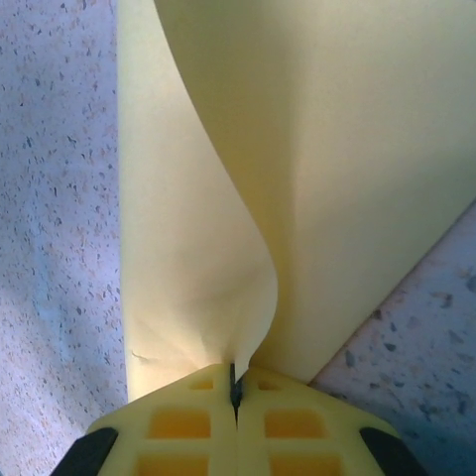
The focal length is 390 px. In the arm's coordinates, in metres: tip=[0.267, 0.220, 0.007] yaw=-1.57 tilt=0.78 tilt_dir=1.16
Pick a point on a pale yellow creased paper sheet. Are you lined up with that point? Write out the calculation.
Pale yellow creased paper sheet: pixel (306, 141)
Where the gripper would land if it went straight down: (245, 382)
Error right in the picture ~ 0.018 m
Error up in the picture ~ 0.056 m
Picture right, in the arm's axes = (cos(yaw), sin(yaw)) = (cos(-1.57), sin(-1.57)) = (0.001, -1.000)
Picture up, in the arm's axes = (-sin(yaw), cos(yaw)) = (1.000, 0.001)
Move = error right * picture right + error up * picture up = 0.018 * (0.001, -1.000) + 0.056 * (1.000, 0.001) = (0.056, -0.018) m
Goal = tip + move = (0.267, 0.220) + (0.056, -0.018) = (0.323, 0.202) m
Distance to move = sqrt(0.056**2 + (-0.018)**2) = 0.059 m
Lined up (within 0.02 m)? 0.059 >= 0.02, so no
